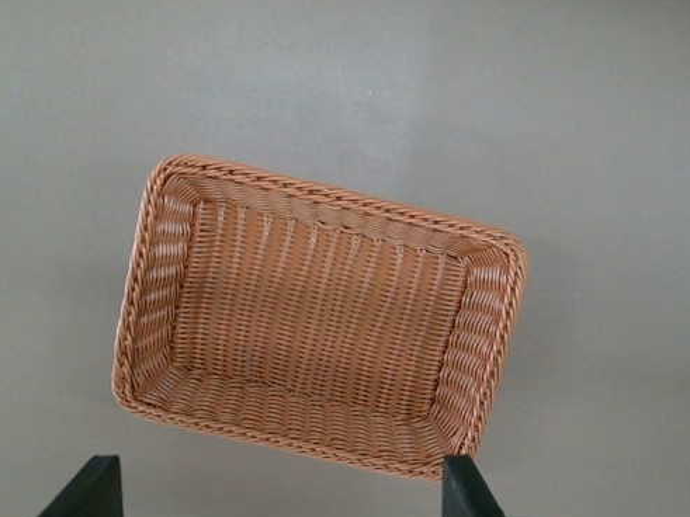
Find the depth of the spot at pixel (28, 412). Use millimeters. Digits only.
541
Depth reading at the spot at pixel (508, 433)? Use millimeters. Digits only.
576
How far is the spot at pixel (233, 259) located from the spot at pixel (363, 474)? Use millimeters. Digits only.
263
How much distance separates the camera from the spot at pixel (612, 271)? Use millimeters. Digits only.
560
Can you measure the spot at pixel (508, 433) to the spot at pixel (28, 412)? Use millimeters. Digits only.
498
If you measured straight from the spot at pixel (638, 233) to the spot at pixel (612, 271) with a ruler, what would you get? Use millimeters. Digits only.
45
Where along the depth axis is the spot at pixel (363, 474), counting from the camera? Use millimeters. Digits only.
572
Depth of the spot at pixel (638, 233) from the viewer? Use millimeters. Digits only.
557
